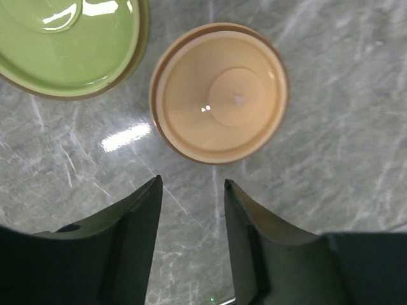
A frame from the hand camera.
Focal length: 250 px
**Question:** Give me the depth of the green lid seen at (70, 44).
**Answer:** Approximately 16.5 cm.

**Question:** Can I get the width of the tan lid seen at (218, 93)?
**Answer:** Approximately 10.9 cm.

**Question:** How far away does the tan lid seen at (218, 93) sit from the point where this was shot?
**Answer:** Approximately 19.7 cm.

